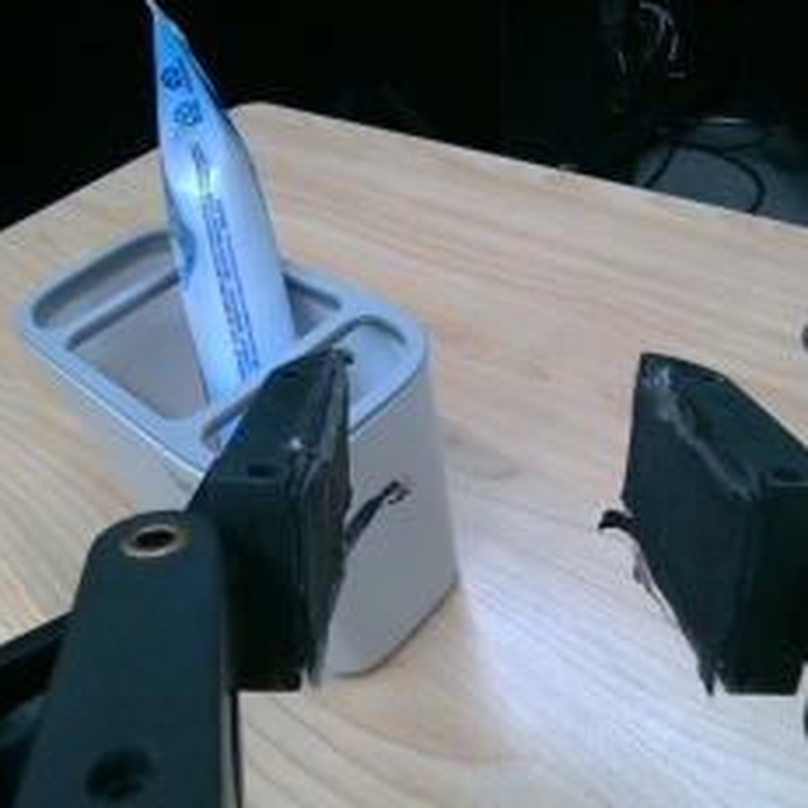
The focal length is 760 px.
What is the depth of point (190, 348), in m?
0.29
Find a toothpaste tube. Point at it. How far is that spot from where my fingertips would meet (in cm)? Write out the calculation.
Where the fingertips would meet: at (488, 432), depth ≈ 11.2 cm
Toothpaste tube: at (232, 281), depth ≈ 23.6 cm
Ahead = object depth - fingertip depth = 23.6 - 11.2 = 12.4 cm
Right of the fingertips ≈ -7.0 cm
Down from the fingertips ≈ -3.9 cm
Distance = sqrt(ahead^2 + right^2 + down^2) = sqrt(12.4^2 + (-7.0)^2 + (-3.9)^2) = 14.8 cm
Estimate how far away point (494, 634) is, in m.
0.27
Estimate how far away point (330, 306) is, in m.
0.25
